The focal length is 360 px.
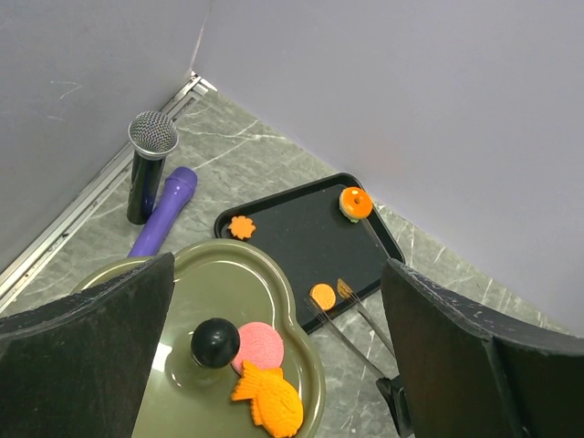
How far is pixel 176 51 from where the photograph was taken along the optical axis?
600 millimetres

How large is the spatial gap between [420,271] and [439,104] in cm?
34.5

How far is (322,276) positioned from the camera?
64.8 centimetres

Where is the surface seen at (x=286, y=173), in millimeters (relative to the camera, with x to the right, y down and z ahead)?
(-8, -95, 716)

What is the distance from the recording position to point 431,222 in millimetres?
796

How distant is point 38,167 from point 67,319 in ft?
1.379

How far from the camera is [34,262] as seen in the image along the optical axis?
479 mm

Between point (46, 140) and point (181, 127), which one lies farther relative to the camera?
point (181, 127)

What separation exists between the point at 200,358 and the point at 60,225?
16.60 inches

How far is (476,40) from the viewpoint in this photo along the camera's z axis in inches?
20.23

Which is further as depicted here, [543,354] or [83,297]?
[83,297]

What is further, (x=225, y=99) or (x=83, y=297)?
(x=225, y=99)

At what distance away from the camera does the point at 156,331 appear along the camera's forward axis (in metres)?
0.131

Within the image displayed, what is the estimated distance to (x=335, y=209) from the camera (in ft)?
2.391

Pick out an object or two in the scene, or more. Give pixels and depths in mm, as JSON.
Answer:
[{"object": "pink pastry", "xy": [260, 345], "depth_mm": 284}]

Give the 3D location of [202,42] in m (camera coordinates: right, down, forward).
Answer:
(-0.168, -0.340, 0.674)

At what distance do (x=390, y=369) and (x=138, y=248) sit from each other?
46.8 centimetres

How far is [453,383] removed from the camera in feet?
0.269
